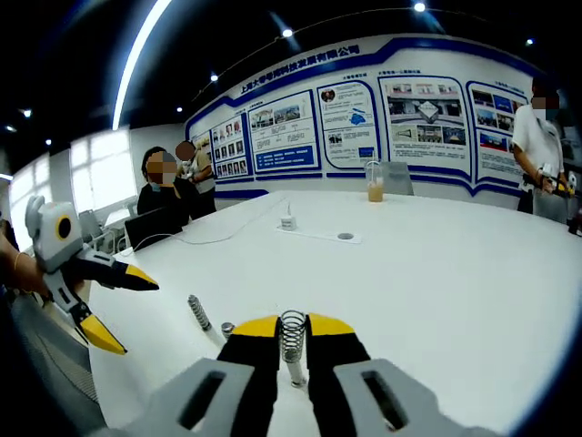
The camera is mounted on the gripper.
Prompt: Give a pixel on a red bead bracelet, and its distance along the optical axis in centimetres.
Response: I can't see the red bead bracelet here.

Prompt: Work out how far the point at column 231, row 144 is from the table located at column 218, row 232. (Unit: centimetres)
Response: 299.7 centimeters

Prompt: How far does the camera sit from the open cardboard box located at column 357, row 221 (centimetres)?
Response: This image doesn't seem to have an open cardboard box in it.

